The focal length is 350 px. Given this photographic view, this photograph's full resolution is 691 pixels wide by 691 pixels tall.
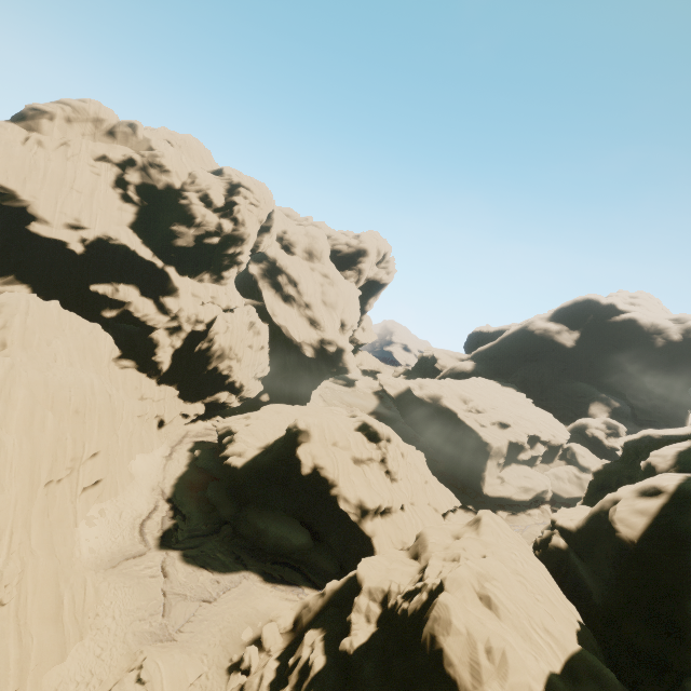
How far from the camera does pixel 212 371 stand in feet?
168

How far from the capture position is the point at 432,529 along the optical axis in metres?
24.7

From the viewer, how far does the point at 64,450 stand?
2606 cm

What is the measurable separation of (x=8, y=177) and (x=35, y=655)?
1769 inches

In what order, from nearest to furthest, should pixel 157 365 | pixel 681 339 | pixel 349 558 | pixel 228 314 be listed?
pixel 349 558 → pixel 157 365 → pixel 228 314 → pixel 681 339

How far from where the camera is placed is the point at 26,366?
2778 centimetres

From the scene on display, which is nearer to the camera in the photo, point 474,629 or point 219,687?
point 474,629

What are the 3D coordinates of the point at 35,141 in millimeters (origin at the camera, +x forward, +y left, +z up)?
(43312, 38914, 25514)

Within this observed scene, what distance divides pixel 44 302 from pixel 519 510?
66862 mm

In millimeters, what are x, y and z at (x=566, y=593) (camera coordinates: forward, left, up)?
(25219, -16116, -18087)

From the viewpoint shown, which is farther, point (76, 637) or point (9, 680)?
point (76, 637)

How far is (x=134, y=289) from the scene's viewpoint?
45.5 metres

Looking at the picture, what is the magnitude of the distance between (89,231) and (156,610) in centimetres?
4278

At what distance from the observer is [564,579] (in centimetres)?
2588

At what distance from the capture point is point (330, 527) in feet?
106

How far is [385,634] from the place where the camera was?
57.0 ft

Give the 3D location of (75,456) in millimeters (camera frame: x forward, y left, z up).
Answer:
(26703, 20904, -8553)

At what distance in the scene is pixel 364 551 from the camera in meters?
30.0

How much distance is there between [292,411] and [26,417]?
29.1 metres

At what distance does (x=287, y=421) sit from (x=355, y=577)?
24662 millimetres

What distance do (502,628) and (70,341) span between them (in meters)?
43.0

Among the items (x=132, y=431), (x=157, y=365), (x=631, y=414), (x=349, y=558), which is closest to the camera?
(x=349, y=558)

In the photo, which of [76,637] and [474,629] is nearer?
[474,629]
